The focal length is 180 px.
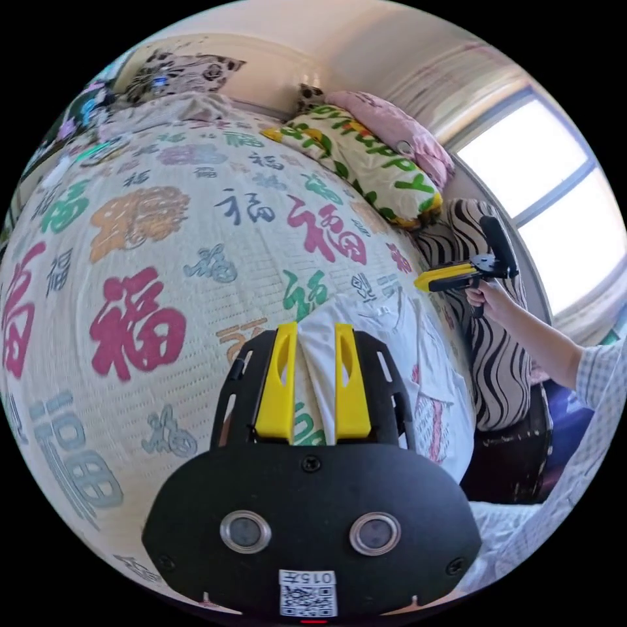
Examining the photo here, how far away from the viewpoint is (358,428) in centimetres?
6.0

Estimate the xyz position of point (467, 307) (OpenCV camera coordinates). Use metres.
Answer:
(0.688, -0.054, 0.663)

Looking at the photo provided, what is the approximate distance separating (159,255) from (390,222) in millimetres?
773

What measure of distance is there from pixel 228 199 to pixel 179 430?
1.114 feet

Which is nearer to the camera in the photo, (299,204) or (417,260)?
(299,204)

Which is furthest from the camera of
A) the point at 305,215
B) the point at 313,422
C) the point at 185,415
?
the point at 305,215

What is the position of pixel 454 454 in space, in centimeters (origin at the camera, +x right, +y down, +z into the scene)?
(36.0, 35.0, 31.3)

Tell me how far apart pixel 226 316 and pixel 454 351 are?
0.700 m

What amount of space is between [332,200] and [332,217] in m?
0.101

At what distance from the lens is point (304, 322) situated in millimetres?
236

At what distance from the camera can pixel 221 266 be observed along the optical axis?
0.206m

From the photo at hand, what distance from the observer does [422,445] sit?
0.870ft

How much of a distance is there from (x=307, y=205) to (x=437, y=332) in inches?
19.37

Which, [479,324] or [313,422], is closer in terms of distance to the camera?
[313,422]

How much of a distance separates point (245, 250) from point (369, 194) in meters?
0.623

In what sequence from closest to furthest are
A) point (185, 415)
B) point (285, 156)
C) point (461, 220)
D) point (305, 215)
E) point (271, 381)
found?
1. point (271, 381)
2. point (185, 415)
3. point (305, 215)
4. point (285, 156)
5. point (461, 220)

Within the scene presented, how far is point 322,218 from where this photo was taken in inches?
14.34

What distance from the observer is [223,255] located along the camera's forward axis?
214 mm

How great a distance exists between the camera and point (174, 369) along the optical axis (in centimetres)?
14.2

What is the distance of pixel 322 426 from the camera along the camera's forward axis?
19.5cm

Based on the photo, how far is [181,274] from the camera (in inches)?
6.92

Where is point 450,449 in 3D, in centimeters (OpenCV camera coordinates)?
(33.3, 32.2, 30.8)
